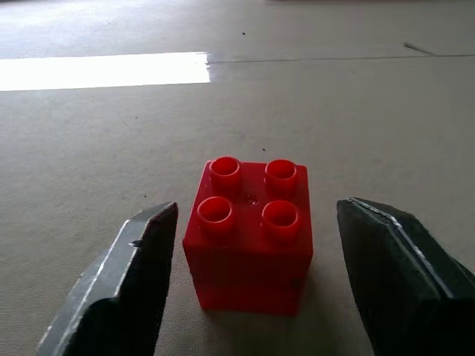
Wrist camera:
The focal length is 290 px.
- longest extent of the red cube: 0.049 m.
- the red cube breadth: 0.034 m.
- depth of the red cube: 0.079 m.
